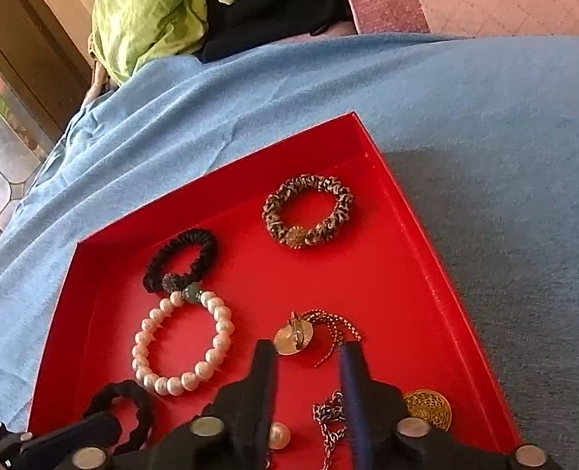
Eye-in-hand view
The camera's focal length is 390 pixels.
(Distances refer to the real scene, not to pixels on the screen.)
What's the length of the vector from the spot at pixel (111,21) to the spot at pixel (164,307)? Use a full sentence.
The estimated distance from the spot at pixel (164,307) to the spot at pixel (111,21) is 571 millimeters.
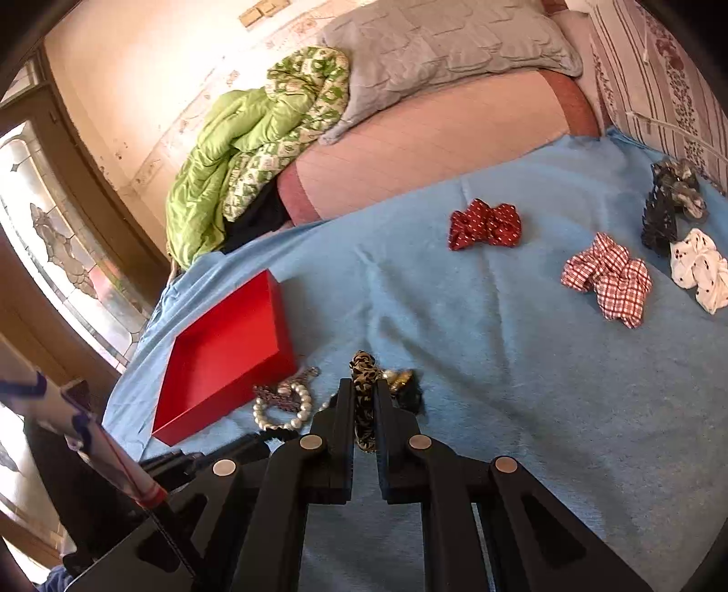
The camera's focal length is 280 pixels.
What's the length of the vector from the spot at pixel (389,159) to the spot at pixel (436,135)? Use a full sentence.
The estimated distance from the spot at pixel (436,135) to the spot at pixel (389,159) is 115 millimeters.
